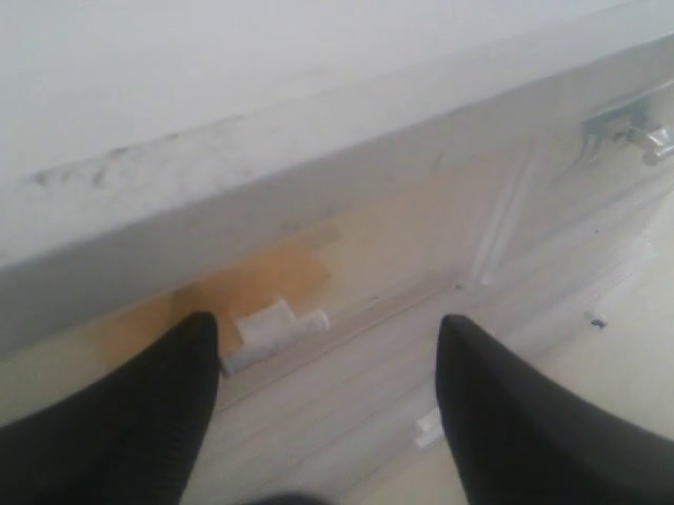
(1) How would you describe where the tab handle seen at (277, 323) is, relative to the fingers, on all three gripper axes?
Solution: left: 17 mm, up: 2 mm, forward: 17 mm
